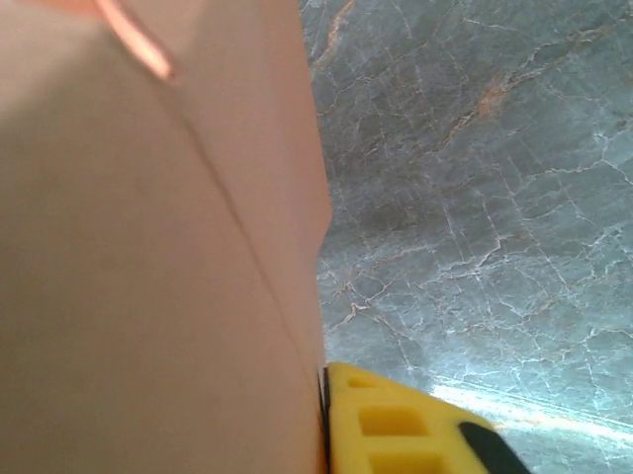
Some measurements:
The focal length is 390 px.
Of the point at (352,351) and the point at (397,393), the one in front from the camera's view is the point at (397,393).
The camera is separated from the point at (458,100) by 8.2 inches.
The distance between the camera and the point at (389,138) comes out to 9.3 inches.
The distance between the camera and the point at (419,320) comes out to 9.3 inches.
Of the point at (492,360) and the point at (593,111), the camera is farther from the point at (492,360).
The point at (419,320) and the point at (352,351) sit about 2.4 inches from each other.
